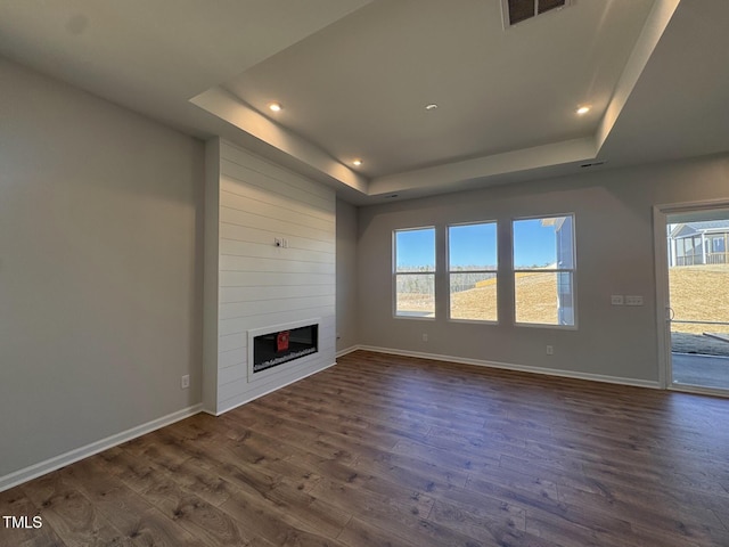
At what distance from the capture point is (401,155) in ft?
13.6

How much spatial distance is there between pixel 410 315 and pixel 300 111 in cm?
376

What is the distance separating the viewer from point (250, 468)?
7.03 ft

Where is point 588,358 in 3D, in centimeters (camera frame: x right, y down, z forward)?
(311, 118, 404)

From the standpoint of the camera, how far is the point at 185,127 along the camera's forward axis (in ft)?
9.45

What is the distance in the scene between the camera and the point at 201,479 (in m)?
2.03

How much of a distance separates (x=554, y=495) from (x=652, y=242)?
3609 mm

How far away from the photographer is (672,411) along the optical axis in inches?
119

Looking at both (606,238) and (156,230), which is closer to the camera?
(156,230)

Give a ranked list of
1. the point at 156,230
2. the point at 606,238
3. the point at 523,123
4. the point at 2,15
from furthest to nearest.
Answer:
the point at 606,238 → the point at 523,123 → the point at 156,230 → the point at 2,15

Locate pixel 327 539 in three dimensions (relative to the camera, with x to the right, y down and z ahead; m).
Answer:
(-0.20, 1.42, 1.55)

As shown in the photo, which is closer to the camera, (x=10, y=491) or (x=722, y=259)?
(x=10, y=491)

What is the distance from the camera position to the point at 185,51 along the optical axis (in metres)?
1.95

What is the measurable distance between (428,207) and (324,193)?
1.91 meters

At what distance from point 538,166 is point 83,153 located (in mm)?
4852

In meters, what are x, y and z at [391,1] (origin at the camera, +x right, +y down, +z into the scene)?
(0.17, -1.69, 1.81)

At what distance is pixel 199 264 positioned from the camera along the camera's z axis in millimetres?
3125

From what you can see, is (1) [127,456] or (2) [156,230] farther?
(2) [156,230]

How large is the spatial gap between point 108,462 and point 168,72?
2973mm

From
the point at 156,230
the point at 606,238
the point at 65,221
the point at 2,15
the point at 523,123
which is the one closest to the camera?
the point at 2,15

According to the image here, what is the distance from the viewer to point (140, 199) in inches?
104

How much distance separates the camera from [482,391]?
3.59 metres

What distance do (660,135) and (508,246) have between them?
2.04m
